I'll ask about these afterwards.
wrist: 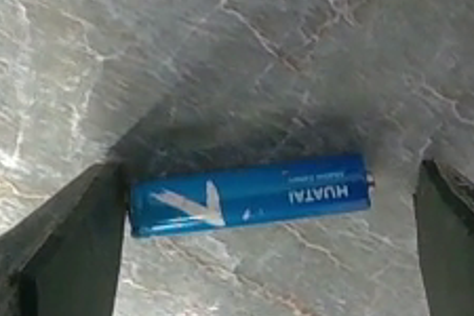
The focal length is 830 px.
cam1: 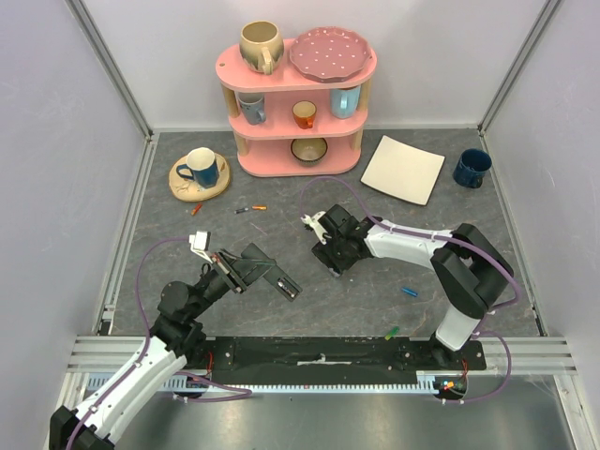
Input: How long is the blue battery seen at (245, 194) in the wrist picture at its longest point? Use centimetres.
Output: approximately 4.3 centimeters
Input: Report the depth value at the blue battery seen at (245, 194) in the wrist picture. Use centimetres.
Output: approximately 14.4 centimeters
